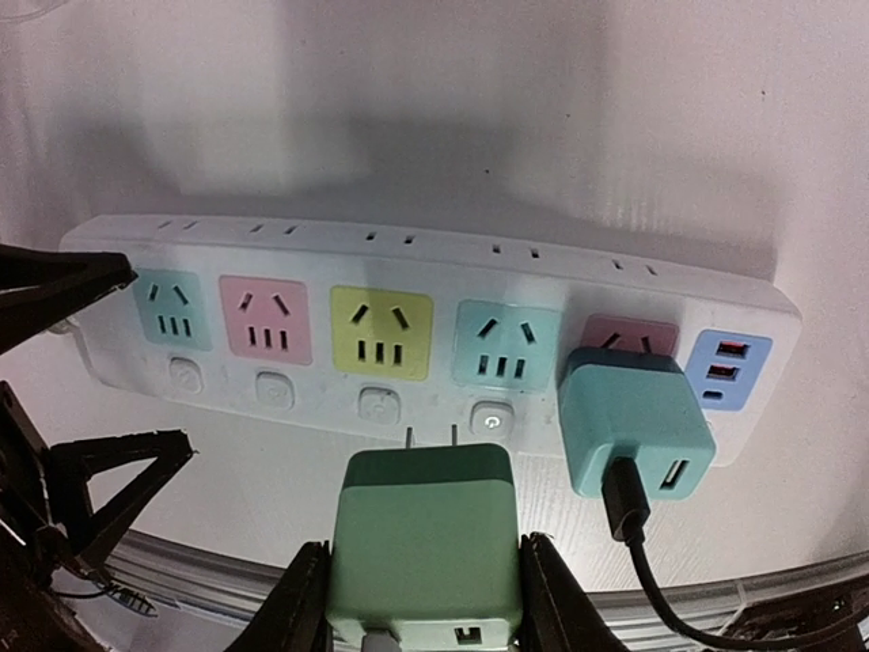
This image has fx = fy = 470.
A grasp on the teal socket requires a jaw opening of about 3.4 centimetres.
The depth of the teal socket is 15.6 centimetres.
